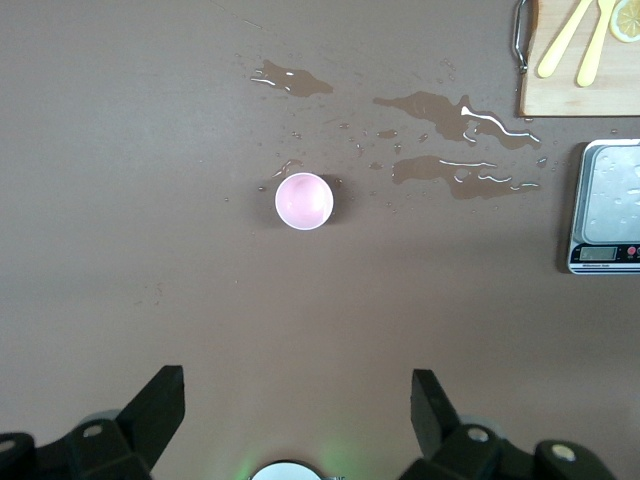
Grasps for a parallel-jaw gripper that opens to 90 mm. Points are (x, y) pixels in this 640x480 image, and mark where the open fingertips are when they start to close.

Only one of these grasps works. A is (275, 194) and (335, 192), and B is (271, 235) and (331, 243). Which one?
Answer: A

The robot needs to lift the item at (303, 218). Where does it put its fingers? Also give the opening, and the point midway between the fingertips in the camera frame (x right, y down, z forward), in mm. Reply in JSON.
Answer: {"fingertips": [[275, 199], [335, 195]], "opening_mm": 90, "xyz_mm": [-26, -70, 578]}

